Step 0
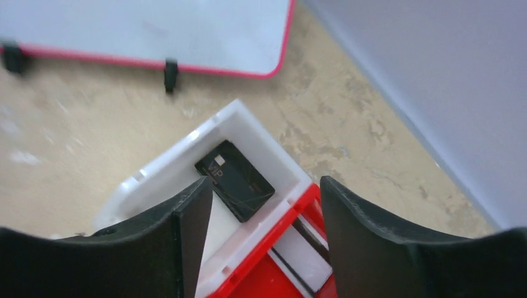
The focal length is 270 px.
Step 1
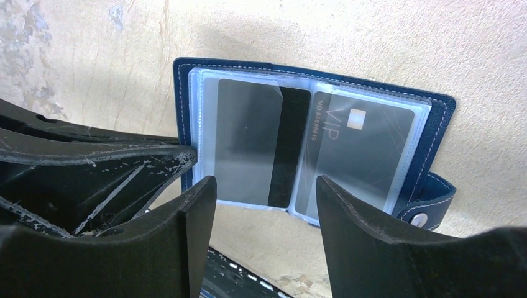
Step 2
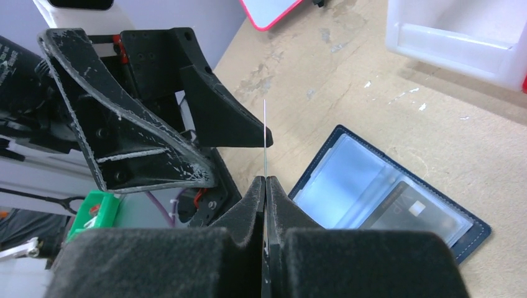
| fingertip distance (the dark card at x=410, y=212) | 142 millimetres |
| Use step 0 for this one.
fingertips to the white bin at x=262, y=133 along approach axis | 110 millimetres |
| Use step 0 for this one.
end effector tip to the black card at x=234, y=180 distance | 181 millimetres |
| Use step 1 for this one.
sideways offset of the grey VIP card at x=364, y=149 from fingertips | 56 millimetres to the right |
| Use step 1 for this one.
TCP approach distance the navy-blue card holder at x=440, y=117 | 17 millimetres |
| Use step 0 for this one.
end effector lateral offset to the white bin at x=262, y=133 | 5 millimetres to the left |
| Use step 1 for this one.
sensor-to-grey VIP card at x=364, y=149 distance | 153 millimetres |
